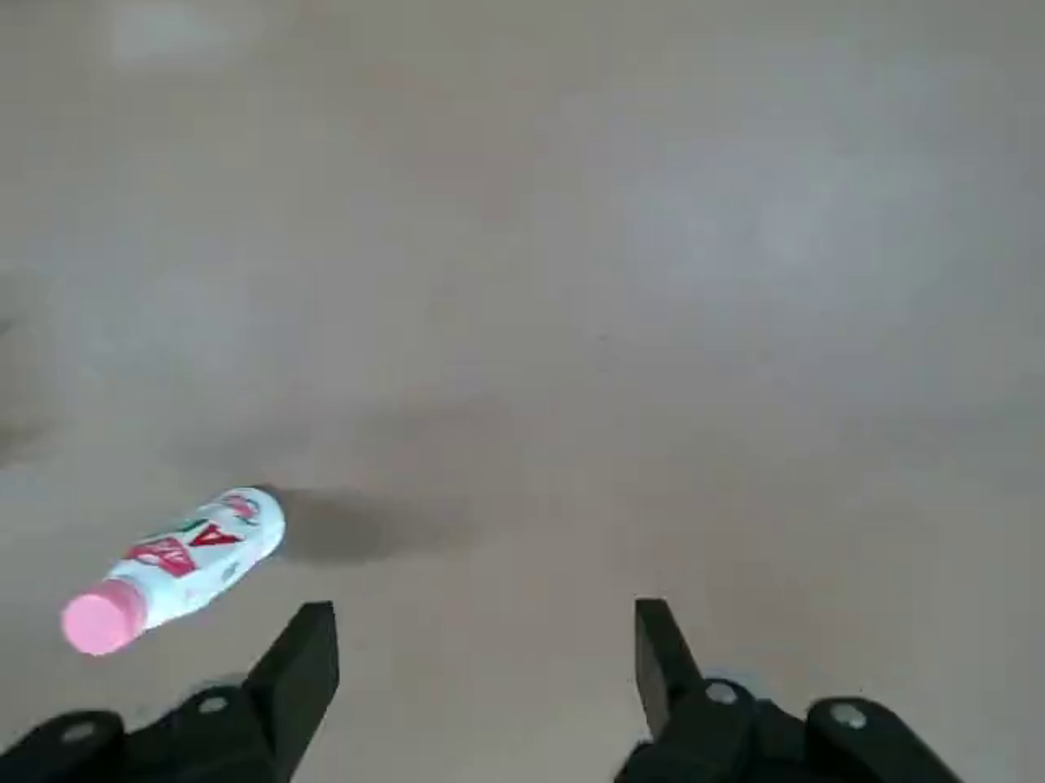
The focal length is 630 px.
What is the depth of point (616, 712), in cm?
57.4
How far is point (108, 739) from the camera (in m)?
0.096
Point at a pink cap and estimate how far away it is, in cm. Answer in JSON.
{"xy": [103, 619], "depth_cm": 36.9}
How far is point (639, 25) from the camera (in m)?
0.508
